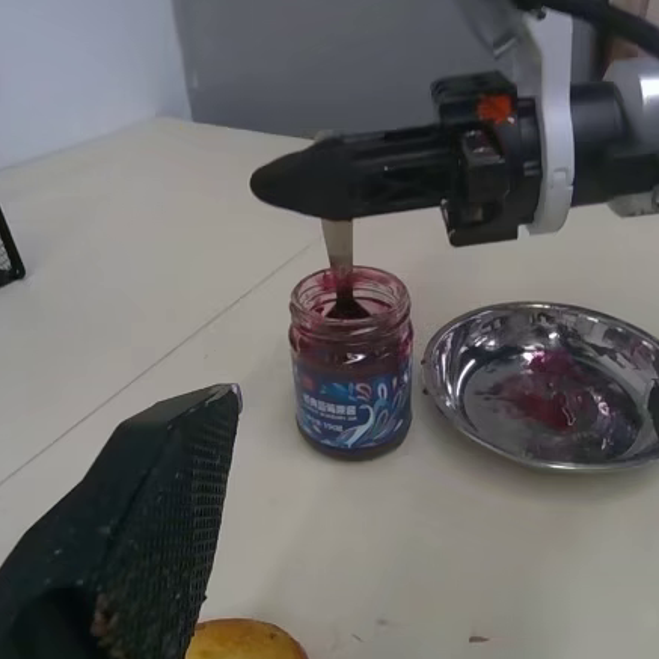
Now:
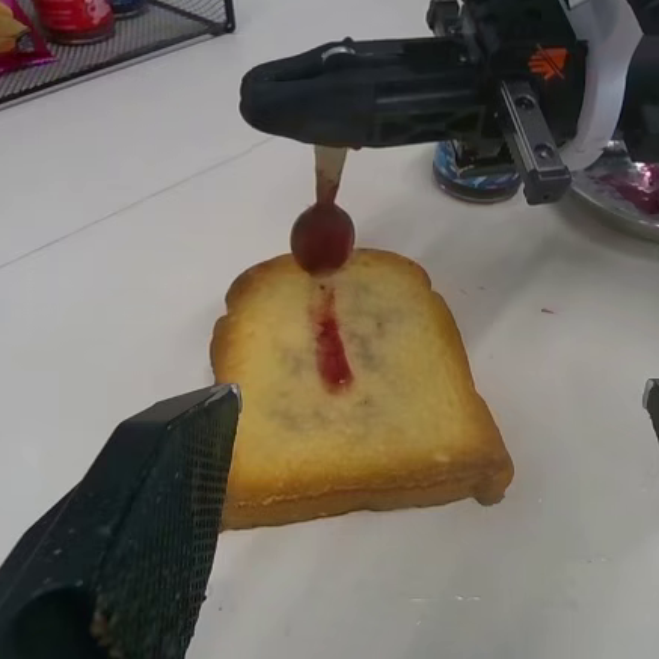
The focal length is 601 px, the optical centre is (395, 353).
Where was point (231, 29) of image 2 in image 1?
[20, 275]
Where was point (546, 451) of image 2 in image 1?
out of view
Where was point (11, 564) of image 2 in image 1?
on the gripper
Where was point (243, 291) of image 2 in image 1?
out of view
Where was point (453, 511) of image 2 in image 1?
out of view
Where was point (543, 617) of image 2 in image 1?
out of view
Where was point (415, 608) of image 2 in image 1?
out of view
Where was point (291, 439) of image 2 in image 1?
out of view
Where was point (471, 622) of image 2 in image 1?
out of view
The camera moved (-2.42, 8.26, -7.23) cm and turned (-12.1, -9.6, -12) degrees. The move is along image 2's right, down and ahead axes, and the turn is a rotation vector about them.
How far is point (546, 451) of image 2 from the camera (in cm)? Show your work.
Same point in image 1: out of view, so can't triangulate
Estimated depth ≈ 23.8 cm
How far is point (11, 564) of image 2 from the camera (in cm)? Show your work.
Same point in image 1: it moves with the camera, so can't triangulate
Estimated depth ≈ 6.0 cm
